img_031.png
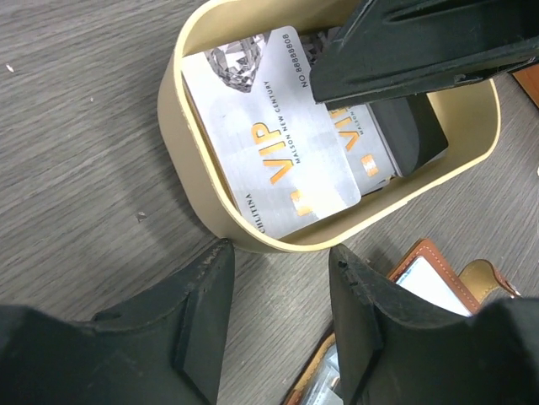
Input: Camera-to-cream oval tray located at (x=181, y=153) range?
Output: approximately 13.7 centimeters
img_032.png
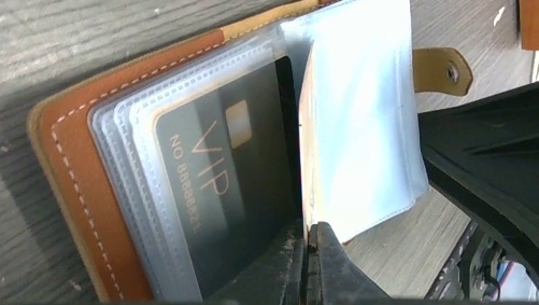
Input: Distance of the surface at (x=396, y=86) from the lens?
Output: approximately 18.3 centimeters
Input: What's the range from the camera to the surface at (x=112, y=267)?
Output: approximately 10.8 centimeters
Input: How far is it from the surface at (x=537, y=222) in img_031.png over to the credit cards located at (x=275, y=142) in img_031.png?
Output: approximately 26.2 centimeters
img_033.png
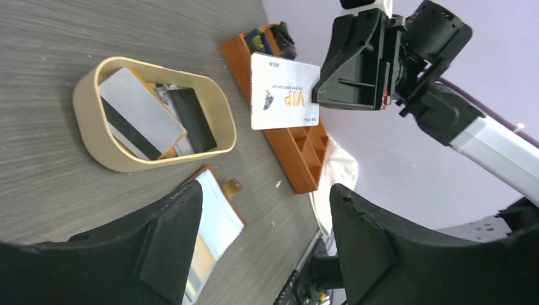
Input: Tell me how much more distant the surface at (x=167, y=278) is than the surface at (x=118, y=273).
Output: approximately 3.1 centimeters
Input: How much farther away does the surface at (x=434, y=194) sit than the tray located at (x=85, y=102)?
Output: approximately 51.3 centimeters
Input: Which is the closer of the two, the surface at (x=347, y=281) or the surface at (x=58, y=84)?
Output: the surface at (x=347, y=281)
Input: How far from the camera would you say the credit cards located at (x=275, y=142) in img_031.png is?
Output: approximately 15.8 centimeters
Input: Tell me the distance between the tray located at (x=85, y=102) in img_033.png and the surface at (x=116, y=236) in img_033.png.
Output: approximately 19.8 centimeters
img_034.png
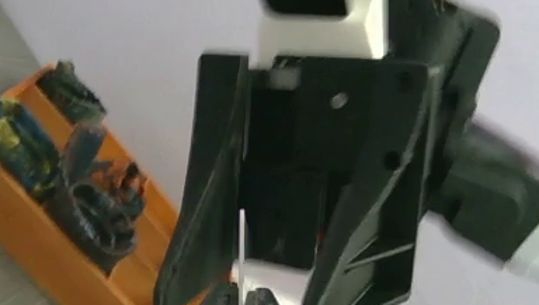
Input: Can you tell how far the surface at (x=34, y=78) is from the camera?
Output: approximately 62.4 centimeters
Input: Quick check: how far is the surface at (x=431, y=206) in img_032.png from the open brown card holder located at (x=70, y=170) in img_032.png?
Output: approximately 24.1 centimeters
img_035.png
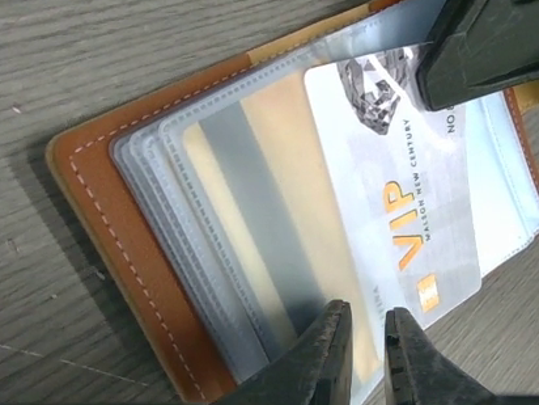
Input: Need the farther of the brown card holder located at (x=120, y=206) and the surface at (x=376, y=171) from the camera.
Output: the surface at (x=376, y=171)
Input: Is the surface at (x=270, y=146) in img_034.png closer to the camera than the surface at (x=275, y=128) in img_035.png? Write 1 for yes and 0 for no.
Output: 0
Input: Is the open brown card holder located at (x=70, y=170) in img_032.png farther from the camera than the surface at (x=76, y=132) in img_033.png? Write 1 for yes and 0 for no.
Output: 0
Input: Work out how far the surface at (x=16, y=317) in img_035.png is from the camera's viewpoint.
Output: approximately 11.8 centimeters
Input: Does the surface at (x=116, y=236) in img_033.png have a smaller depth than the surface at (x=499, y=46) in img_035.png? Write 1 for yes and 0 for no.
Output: 1
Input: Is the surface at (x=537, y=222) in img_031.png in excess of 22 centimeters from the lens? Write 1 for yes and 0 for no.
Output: 1
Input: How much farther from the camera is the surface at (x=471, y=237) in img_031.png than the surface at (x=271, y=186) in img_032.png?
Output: 11.2 centimeters
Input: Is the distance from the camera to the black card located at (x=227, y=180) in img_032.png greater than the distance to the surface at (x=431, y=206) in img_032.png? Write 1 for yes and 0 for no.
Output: 0
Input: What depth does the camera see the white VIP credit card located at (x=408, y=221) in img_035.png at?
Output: approximately 16.5 centimeters
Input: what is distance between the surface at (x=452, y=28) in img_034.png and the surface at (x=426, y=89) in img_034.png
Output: approximately 9.7 centimeters
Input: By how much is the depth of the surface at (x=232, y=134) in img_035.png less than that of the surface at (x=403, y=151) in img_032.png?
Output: 6.6 centimeters
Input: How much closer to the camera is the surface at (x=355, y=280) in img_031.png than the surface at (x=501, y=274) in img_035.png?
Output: 12.9 centimeters
